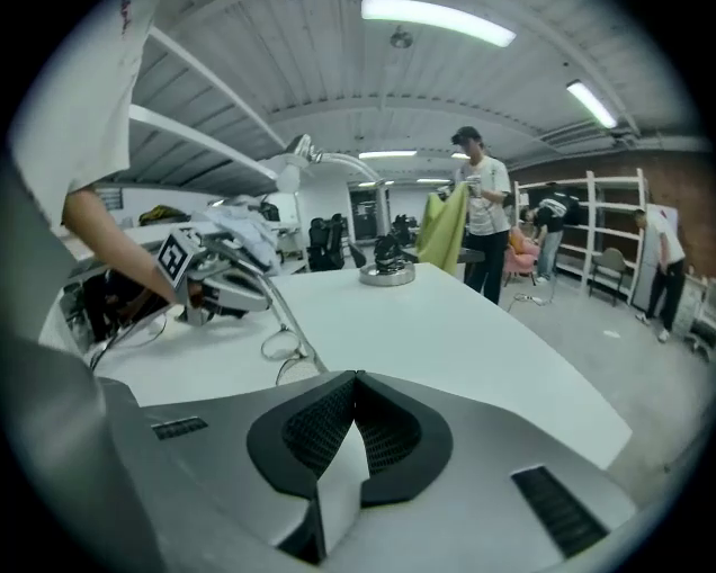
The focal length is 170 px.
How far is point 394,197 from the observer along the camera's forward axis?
171.19 inches

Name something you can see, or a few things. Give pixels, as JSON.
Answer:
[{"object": "glasses", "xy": [278, 343]}]

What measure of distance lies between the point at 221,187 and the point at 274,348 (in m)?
1.544

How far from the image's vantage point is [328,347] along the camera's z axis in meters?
0.211

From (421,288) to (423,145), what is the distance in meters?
4.640

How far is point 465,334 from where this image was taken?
0.652 feet

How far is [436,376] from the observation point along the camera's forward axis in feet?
0.488

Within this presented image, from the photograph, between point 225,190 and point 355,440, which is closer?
point 355,440

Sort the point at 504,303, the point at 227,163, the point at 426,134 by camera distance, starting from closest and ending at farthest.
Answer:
the point at 227,163
the point at 504,303
the point at 426,134

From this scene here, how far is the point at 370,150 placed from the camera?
3.441 metres

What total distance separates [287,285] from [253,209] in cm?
107.8

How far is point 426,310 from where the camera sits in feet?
0.897

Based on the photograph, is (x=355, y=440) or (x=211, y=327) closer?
(x=355, y=440)

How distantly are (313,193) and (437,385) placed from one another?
505.7cm

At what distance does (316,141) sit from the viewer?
277.2 cm

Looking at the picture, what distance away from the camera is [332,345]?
21.6 centimetres

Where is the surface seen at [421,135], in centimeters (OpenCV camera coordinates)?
(134.7, -320.7, 276.6)

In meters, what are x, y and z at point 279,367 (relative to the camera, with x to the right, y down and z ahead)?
(-0.092, 0.096, 0.179)
